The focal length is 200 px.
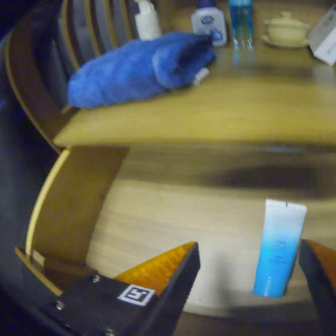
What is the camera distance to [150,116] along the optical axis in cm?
18.9

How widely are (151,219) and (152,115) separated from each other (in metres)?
0.14

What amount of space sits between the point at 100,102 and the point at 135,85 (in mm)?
63

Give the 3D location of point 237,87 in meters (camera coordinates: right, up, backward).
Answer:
(0.065, 0.097, -0.182)

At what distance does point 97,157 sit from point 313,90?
0.948 ft

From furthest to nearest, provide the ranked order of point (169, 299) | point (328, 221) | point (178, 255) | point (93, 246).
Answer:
1. point (93, 246)
2. point (328, 221)
3. point (178, 255)
4. point (169, 299)

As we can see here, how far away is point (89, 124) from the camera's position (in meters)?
0.23

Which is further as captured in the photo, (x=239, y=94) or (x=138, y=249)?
(x=138, y=249)

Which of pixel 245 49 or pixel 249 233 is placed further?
pixel 245 49

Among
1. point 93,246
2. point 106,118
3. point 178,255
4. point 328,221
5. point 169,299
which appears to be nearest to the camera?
point 169,299

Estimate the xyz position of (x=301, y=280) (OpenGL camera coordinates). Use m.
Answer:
(0.116, -0.132, -0.133)

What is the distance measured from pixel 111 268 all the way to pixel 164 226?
0.10m

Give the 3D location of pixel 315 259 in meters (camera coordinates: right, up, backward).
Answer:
(0.083, -0.067, -0.085)

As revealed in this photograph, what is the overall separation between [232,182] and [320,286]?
0.587ft

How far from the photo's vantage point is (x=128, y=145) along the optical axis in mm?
182

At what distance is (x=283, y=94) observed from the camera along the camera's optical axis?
154 millimetres

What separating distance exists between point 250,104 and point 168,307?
0.18 m

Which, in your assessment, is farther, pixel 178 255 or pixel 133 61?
pixel 133 61

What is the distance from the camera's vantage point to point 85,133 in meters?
0.22

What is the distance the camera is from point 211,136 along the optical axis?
14.6 centimetres

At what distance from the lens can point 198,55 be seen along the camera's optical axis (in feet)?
0.68

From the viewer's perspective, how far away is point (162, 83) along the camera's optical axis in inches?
7.14

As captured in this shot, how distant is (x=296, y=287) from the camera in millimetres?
131
